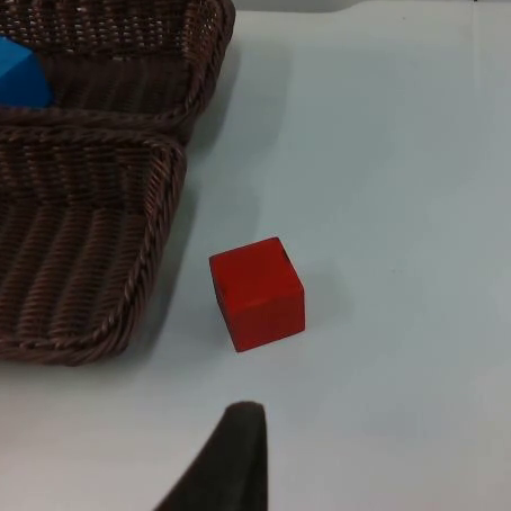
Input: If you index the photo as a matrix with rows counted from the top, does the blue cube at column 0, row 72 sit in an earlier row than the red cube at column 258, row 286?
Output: yes
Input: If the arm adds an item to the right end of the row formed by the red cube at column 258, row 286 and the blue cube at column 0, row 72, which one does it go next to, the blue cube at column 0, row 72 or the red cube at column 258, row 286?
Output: the red cube
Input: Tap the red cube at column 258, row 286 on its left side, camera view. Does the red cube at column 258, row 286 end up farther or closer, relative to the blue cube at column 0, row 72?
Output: farther
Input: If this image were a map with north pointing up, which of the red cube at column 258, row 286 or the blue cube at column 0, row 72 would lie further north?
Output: the blue cube
